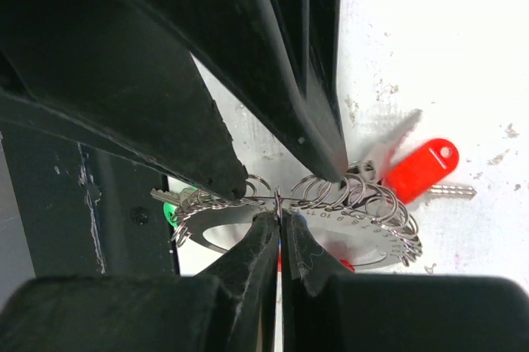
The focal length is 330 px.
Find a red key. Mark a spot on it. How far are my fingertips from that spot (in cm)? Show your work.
Where the fingertips would meet: at (279, 221), depth ≈ 14.9 cm
Red key: at (429, 164), depth ≈ 19.0 cm
Ahead = object depth − fingertip depth = 19.0 − 14.9 = 4.1 cm
Right of the fingertips ≈ 8.6 cm
Down from the fingertips ≈ -2.8 cm
Total distance = √(ahead² + right² + down²) = √(4.1² + 8.6² + (-2.8)²) = 9.9 cm
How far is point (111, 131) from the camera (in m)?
0.084
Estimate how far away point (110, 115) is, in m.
0.084
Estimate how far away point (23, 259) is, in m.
0.278
